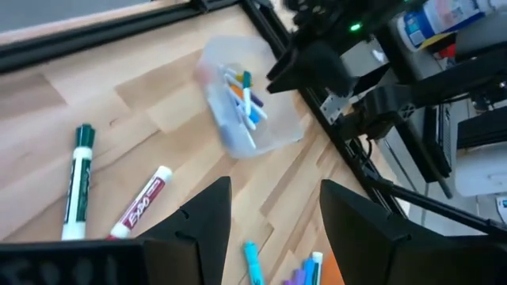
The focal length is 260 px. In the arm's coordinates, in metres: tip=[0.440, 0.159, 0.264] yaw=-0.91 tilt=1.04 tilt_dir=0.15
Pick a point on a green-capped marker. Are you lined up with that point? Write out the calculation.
Green-capped marker: at (77, 181)
Spot straight below the gripper: (121, 246)
Error right in the picture ≈ -0.060 m
Error up in the picture ≈ 0.054 m
Picture right, in the arm's axes = (cos(yaw), sin(yaw)) = (cos(-0.91), sin(-0.91)) = (0.614, -0.790)
Picture up, in the arm's axes = (-sin(yaw), cos(yaw)) = (0.790, 0.614)
Move = error right × picture right + error up × picture up = -0.060 × (0.614, -0.790) + 0.054 × (0.790, 0.614) = (0.006, 0.081) m
Goal = tip + move = (0.440, 0.159) + (0.006, 0.081) = (0.446, 0.240) m
Length of the move = √(0.006² + 0.081²) = 0.081 m
Lined up (within 0.02 m)? 0.081 ≥ 0.02, so no
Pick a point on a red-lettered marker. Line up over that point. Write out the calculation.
Red-lettered marker: at (142, 203)
Spot straight below the gripper: (121, 246)
Error right in the picture ≈ 0.007 m
Error up in the picture ≈ 0.044 m
Picture right, in the arm's axes = (cos(yaw), sin(yaw)) = (cos(-0.91), sin(-0.91)) = (0.614, -0.790)
Picture up, in the arm's axes = (-sin(yaw), cos(yaw)) = (0.790, 0.614)
Move = error right × picture right + error up × picture up = 0.007 × (0.614, -0.790) + 0.044 × (0.790, 0.614) = (0.039, 0.021) m
Goal = tip + move = (0.440, 0.159) + (0.039, 0.021) = (0.479, 0.180) m
Length of the move = √(0.039² + 0.021²) = 0.044 m
Already lined up (within 0.02 m)? 0.044 ≥ 0.02, so no
